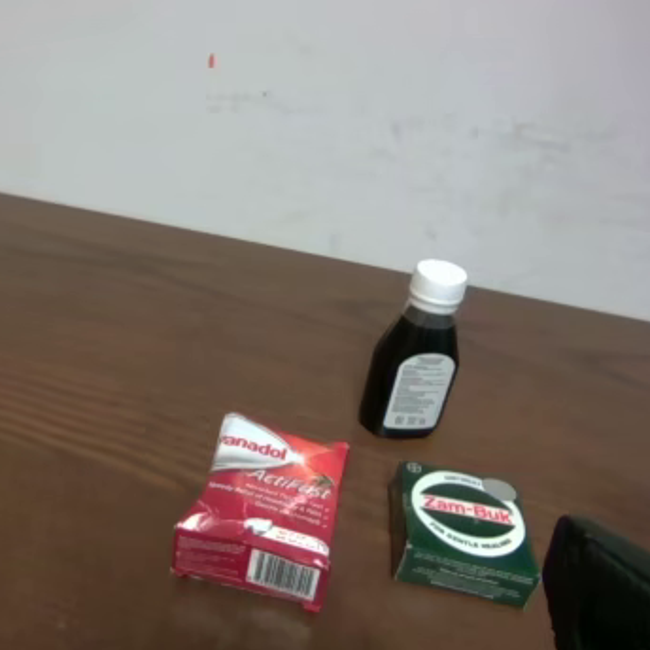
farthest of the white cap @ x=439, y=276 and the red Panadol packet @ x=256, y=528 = white cap
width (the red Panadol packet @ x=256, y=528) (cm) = 6.0
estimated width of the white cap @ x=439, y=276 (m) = 0.028
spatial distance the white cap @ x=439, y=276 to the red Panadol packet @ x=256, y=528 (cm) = 16.8
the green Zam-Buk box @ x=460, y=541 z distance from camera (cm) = 28.6
